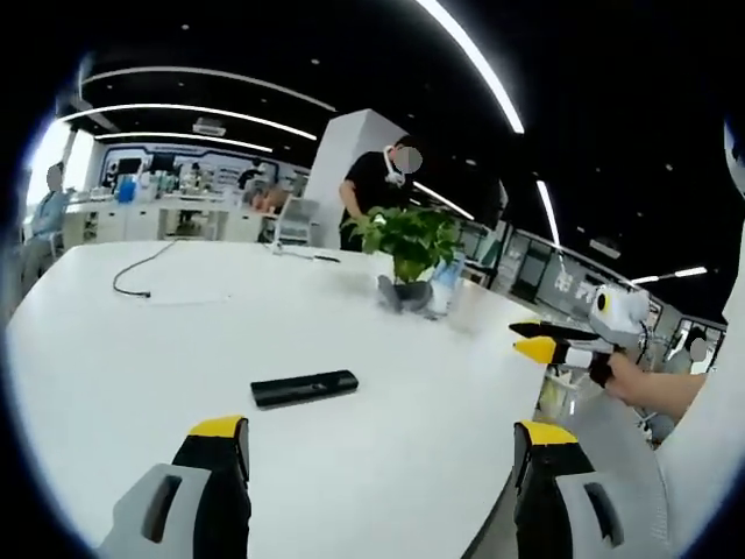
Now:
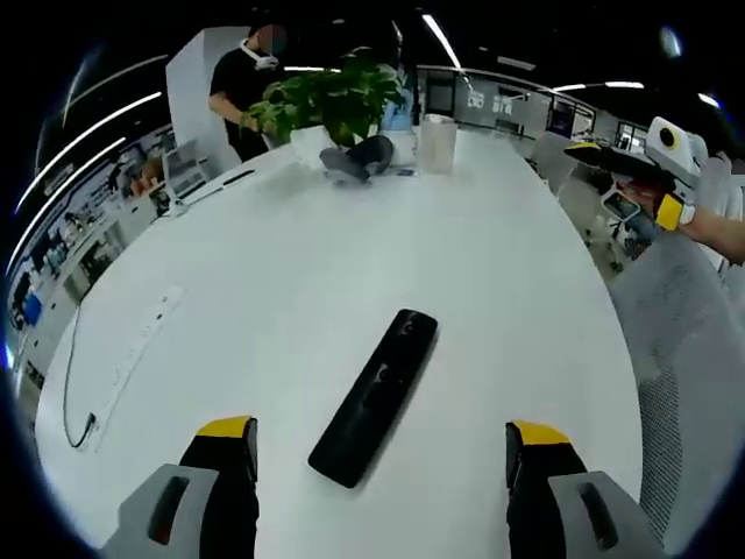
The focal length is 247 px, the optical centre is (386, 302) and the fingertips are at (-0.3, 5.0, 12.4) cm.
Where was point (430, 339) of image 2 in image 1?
[349, 388]
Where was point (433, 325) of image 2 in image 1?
[356, 384]
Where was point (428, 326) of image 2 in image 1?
[353, 383]
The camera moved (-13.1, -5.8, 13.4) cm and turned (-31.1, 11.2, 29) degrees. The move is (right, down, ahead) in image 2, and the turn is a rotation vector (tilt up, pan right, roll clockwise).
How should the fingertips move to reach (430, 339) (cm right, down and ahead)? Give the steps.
Same point in image 1: (349, 388)
Lens distortion: small
Without the rotation = (349, 388) rotated by (31.1, -11.2, -29) degrees = (315, 275)
Disparity in x = 315 − 430 = -115 px
Pixels from centre = 315 − 386 = -71 px
Depth = (focal length × move right − pixels from centre × move ahead) ÷ disparity = (247 × (-13.1) − (-71) × 13.4) ÷ (-115) = (-3235.7 − (-951.4)) ÷ (-115) = -2284.3 ÷ (-115) = 19.9 cm
Right of the camera = (x − centre x) × depth ÷ focal length = (430 − 386) × 19.9 ÷ 247 = 3.5 cm
Down from the camera = (y − centre y) × depth ÷ focal length = (339 − 302) × 19.9 ÷ 247 = 3.0 cm
Offset = (right, down, depth) − fingertips = (3.5, 3.0, 19.9) − (-0.3, 5.0, 12.4) = (3.8, -2.0, 7.5) cm
Between the fingers? no
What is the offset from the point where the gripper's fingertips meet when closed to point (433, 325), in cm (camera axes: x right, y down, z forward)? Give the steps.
Same point in image 1: (356, 384)
Lens distortion: small
Without the rotation = (356, 384) rotated by (31.1, -11.2, -29) degrees = (319, 269)
Disparity in x = 319 − 433 = -114 px
Pixels from centre = 319 − 386 = -67 px
Depth = (focal length × move right − pixels from centre × move ahead) ÷ disparity = (247 × (-13.1) − (-67) × 13.4) ÷ (-114) = (-3235.7 − (-897.8)) ÷ (-114) = -2337.9 ÷ (-114) = 20.5 cm
Right of the camera = (x − centre x) × depth ÷ focal length = (433 − 386) × 20.5 ÷ 247 = 3.9 cm
Down from the camera = (y − centre y) × depth ÷ focal length = (325 − 302) × 20.5 ÷ 247 = 1.9 cm
Offset = (right, down, depth) − fingertips = (3.9, 1.9, 20.5) − (-0.3, 5.0, 12.4) = (4.2, -3.1, 8.1) cm
Between the fingers? no
